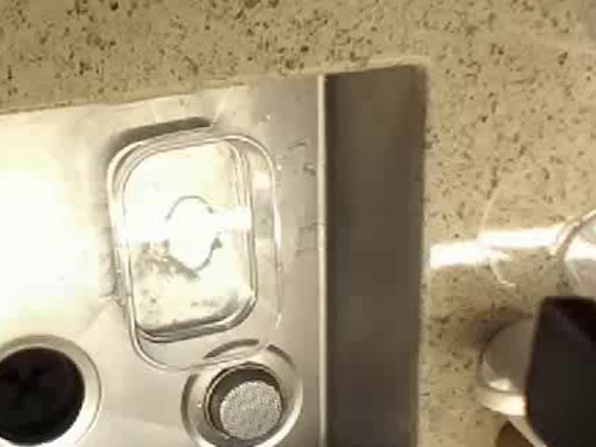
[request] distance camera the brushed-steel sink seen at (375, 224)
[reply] 0.838 m
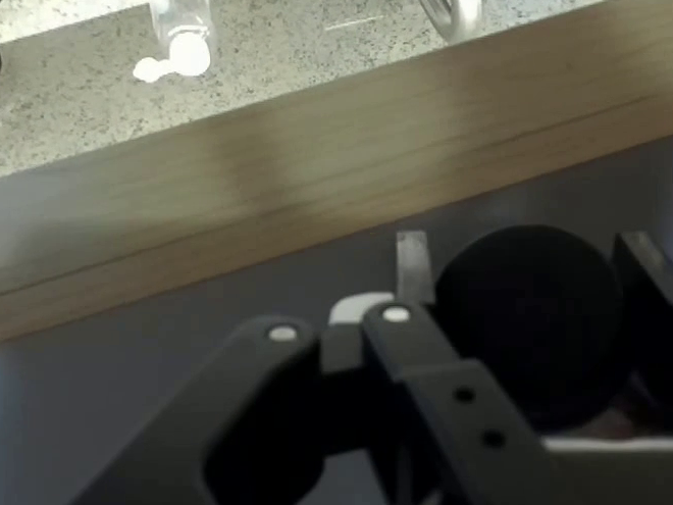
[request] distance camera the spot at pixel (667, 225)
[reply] 0.228 m
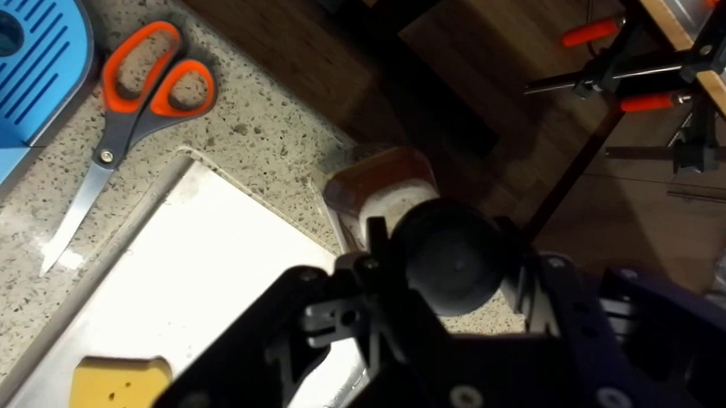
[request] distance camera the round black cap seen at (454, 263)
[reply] 0.149 m
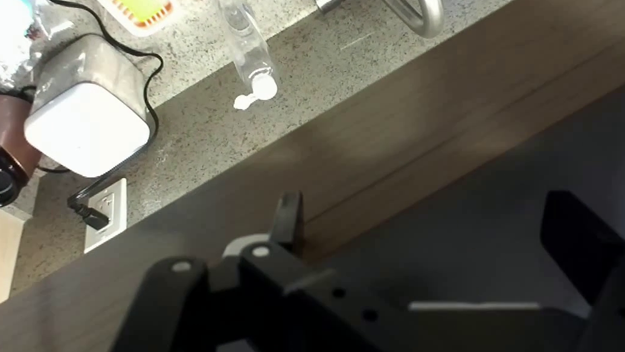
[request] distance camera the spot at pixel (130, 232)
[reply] 0.203 m
